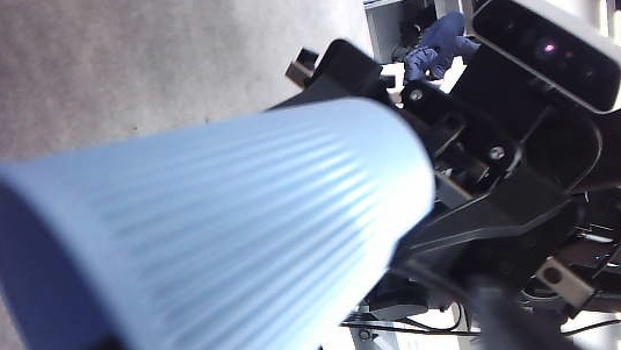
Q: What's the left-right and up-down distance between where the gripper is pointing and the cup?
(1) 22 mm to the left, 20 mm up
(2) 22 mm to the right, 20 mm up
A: 1
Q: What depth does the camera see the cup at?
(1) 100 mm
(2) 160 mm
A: 1
